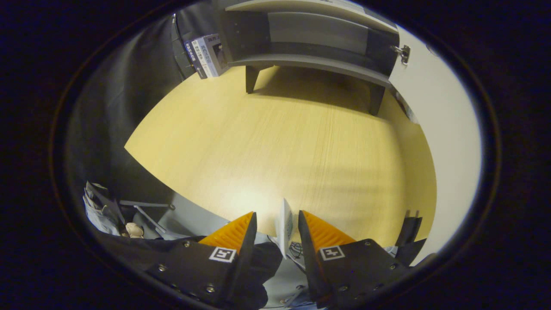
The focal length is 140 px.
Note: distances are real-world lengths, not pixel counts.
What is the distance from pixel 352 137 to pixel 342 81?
24.4 cm

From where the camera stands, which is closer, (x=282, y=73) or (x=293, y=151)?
(x=293, y=151)

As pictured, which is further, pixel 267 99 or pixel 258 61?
pixel 267 99

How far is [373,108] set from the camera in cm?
24.7

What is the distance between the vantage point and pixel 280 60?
20.3 cm

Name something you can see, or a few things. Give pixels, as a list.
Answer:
- grey cabinet [310, 38]

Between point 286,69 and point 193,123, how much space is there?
352 mm

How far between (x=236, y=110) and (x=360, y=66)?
30.1 cm

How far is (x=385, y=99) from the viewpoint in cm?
28.7

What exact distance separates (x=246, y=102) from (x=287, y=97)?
10.2cm

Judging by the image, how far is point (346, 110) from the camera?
0.884ft

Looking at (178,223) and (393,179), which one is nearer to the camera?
(393,179)

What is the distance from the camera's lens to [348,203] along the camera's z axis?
18.7cm

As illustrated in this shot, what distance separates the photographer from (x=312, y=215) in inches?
5.28

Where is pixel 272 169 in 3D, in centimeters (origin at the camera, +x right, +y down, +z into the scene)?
(-1.1, 1.6, 22.8)

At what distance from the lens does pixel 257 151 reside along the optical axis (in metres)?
0.246

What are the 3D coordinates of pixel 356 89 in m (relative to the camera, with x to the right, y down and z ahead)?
(0.218, -0.229, 0.306)

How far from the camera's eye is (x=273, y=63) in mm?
212
